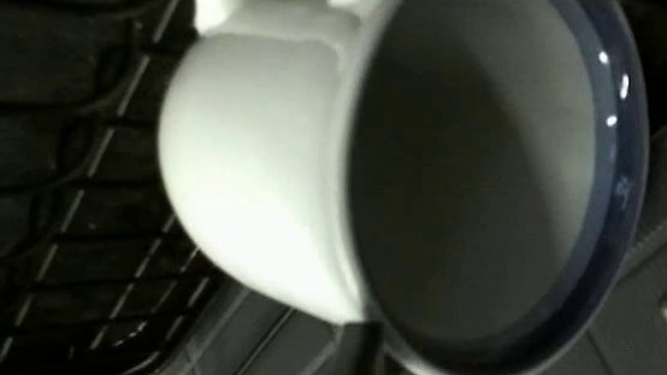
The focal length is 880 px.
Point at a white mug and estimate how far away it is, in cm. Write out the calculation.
Location: (405, 146)
Endpoints: (169, 91), (634, 223)
Size in pixels = sqrt((634 - 169)**2 + (223 - 91)**2) = 483 px
Real size ~ 11.2 cm
Distance = focal length * real size / size in pixels = 880 * 11.2 / 483 = 20.4 cm
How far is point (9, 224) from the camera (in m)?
0.26
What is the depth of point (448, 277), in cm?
19.4
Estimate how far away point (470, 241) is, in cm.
20.2
